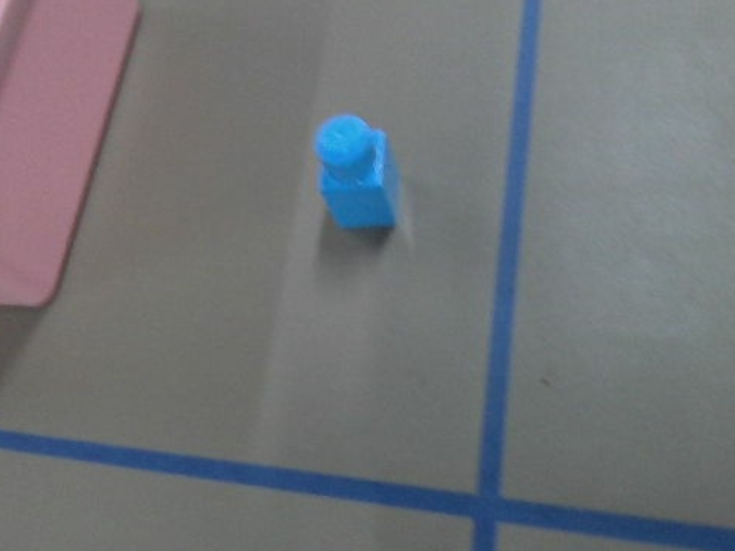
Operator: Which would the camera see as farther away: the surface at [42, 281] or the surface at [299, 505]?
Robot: the surface at [42, 281]
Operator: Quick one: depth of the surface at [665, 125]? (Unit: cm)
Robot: 35.3 centimetres
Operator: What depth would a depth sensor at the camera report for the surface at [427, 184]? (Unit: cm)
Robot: 37.1 centimetres
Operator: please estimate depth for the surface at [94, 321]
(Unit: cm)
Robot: 38.4 centimetres
